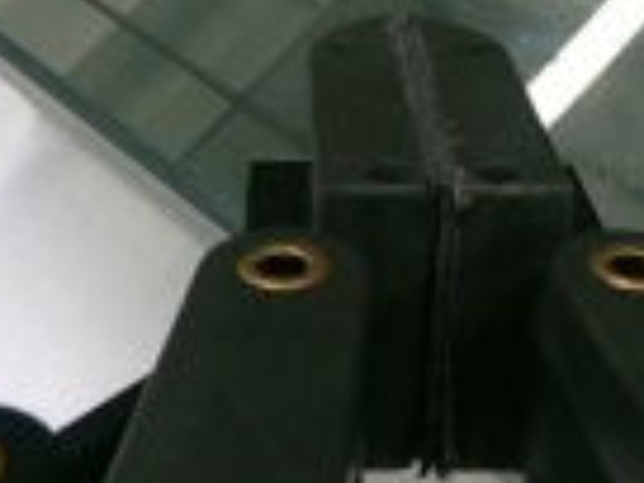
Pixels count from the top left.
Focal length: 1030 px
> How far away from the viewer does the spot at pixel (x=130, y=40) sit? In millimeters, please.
The spot at pixel (x=130, y=40) sits about 144 millimeters away.
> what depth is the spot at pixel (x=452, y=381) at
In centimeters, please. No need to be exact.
It's about 9 centimeters away.
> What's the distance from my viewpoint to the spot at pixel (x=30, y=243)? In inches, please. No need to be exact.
Around 7 inches.
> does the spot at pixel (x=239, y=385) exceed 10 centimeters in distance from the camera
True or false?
false
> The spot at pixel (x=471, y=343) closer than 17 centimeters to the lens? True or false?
true
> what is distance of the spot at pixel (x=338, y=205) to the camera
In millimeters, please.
Estimated at 85 millimeters.
